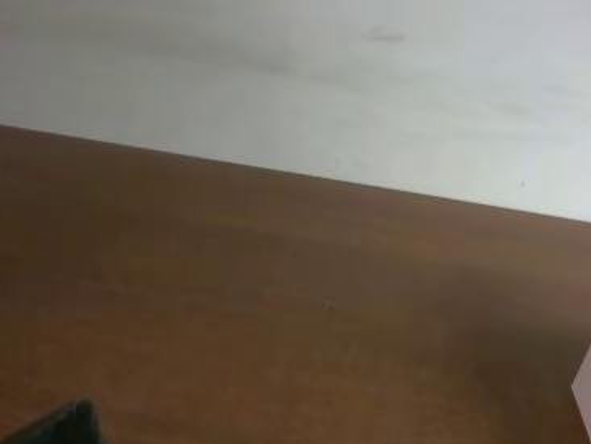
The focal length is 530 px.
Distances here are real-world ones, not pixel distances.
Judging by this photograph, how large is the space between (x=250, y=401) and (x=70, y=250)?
0.23 m

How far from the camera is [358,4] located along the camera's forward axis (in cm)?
54.2

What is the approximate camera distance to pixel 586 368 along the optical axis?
33.1 cm

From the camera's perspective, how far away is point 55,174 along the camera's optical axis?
592 mm

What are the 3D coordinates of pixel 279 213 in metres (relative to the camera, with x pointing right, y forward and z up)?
(-0.015, 0.551, 0.009)

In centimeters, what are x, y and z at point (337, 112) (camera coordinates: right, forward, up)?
(4.9, 59.9, 12.3)

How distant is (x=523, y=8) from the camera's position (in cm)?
50.7

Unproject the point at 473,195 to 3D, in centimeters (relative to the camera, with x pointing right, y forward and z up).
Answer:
(21.3, 60.8, 3.2)

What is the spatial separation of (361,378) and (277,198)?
27.6cm

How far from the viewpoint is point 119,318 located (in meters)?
0.39

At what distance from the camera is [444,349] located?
376 mm

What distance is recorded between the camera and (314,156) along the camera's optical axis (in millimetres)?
629

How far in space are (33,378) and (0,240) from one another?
0.584 ft

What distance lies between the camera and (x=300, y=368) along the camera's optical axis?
0.35 metres

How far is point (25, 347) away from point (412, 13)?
1.479ft

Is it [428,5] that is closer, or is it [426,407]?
[426,407]

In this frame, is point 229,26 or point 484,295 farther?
point 229,26

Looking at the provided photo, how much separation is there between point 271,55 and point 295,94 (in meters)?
0.05

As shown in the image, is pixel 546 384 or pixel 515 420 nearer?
pixel 515 420

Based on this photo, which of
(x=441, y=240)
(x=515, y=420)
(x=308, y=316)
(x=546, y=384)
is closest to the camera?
(x=515, y=420)

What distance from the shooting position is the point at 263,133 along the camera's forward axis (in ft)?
2.07

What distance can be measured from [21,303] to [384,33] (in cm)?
41.3

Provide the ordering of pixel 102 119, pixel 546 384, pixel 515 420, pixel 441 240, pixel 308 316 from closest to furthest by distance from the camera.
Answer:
pixel 515 420, pixel 546 384, pixel 308 316, pixel 441 240, pixel 102 119
